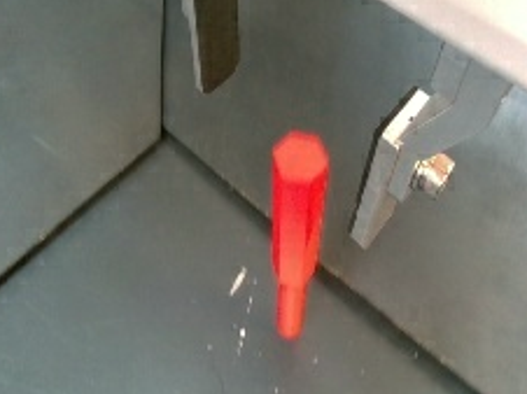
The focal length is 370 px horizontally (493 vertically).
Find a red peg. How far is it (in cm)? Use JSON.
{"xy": [299, 162], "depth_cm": 14.5}
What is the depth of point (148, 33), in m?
0.30
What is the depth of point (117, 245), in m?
0.25
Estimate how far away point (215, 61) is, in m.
0.17
